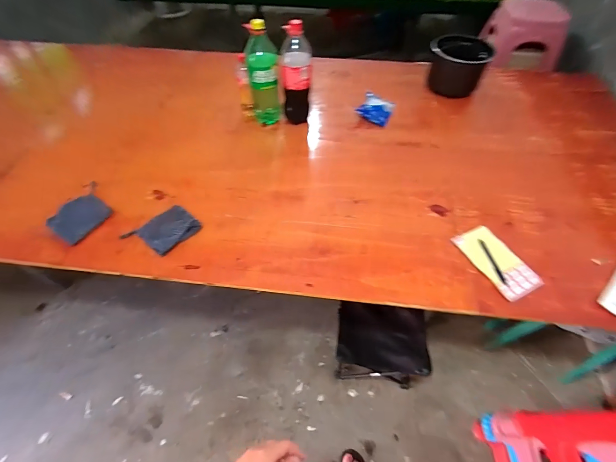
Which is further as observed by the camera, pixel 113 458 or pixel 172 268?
pixel 113 458

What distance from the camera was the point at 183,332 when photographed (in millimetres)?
1314

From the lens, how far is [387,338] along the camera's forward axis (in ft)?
3.410

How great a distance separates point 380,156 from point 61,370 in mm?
1483

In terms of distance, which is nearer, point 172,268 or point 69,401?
point 172,268

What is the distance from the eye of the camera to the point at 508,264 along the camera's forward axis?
76.9 centimetres

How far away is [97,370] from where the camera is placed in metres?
1.222

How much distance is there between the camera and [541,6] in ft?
4.116

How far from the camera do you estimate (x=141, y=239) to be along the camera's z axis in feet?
2.635

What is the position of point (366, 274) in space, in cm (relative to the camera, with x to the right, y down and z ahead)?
(15.0, 11.0, 77.7)

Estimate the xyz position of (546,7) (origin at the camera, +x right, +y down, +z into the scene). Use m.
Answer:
(0.979, -0.917, 1.245)

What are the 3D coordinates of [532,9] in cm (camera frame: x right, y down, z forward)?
(94.3, -93.2, 127.4)

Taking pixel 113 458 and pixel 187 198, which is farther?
pixel 113 458

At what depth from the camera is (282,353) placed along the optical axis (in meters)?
1.277

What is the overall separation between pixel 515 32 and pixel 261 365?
1.802 m

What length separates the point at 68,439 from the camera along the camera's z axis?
3.574 ft

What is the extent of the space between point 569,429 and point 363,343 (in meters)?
0.545

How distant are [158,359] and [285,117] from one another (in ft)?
3.578

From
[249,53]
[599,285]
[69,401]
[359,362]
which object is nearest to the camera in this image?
[599,285]

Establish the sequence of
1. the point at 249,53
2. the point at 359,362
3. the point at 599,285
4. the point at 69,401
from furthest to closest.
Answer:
1. the point at 69,401
2. the point at 359,362
3. the point at 249,53
4. the point at 599,285

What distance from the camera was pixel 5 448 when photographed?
1.042 meters

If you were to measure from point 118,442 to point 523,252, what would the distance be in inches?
58.03

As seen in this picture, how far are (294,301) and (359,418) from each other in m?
0.507
